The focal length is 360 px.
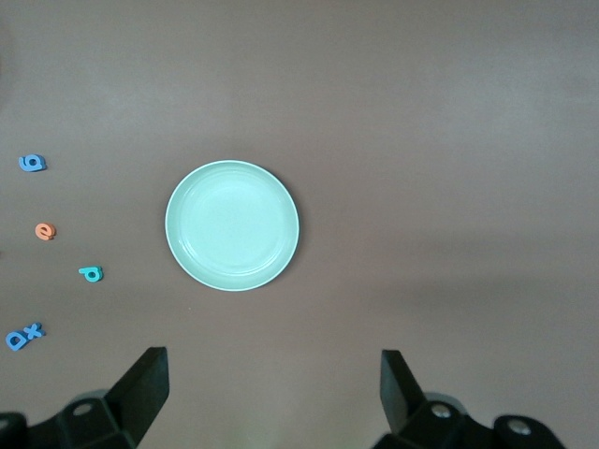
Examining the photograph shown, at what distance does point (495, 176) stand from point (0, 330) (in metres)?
0.84

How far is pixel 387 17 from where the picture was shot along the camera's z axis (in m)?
0.50

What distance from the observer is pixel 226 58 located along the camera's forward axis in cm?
51.7

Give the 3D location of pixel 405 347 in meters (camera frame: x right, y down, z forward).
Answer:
(0.172, 0.202, 0.599)

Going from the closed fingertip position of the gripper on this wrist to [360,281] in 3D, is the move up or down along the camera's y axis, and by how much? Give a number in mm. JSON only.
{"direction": "down", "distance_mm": 28}

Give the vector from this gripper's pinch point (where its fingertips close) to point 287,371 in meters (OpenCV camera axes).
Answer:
(-0.013, 0.187, 0.447)

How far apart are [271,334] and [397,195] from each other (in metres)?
0.30

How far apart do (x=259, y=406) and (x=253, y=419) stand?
2.9 centimetres

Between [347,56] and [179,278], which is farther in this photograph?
[179,278]

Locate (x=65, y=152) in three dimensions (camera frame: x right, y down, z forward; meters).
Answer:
(-0.359, -0.111, 0.547)

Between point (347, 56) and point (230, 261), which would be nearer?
point (347, 56)

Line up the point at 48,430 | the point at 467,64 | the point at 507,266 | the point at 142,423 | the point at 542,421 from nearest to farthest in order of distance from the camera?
the point at 48,430 → the point at 142,423 → the point at 467,64 → the point at 507,266 → the point at 542,421

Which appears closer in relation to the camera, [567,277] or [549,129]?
[549,129]

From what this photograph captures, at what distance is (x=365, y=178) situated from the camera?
1.795 feet

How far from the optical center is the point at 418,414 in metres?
0.10

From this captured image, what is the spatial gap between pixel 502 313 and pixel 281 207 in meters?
0.40

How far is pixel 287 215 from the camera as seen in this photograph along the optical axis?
544 millimetres

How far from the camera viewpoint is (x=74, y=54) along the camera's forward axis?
1.703 feet

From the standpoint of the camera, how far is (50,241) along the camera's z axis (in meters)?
0.57

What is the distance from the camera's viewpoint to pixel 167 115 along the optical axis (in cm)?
53.4

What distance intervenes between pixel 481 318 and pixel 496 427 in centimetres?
55.3

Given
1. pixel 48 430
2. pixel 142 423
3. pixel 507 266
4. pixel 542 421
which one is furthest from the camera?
pixel 542 421

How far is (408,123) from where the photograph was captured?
0.53m

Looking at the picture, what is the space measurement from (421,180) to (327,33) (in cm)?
25.3

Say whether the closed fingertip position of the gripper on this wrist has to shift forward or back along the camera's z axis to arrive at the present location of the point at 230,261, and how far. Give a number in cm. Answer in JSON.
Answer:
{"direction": "forward", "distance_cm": 40.4}

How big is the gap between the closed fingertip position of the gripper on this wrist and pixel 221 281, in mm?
419

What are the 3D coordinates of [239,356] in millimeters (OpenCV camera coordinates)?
(-105, 220, 607)
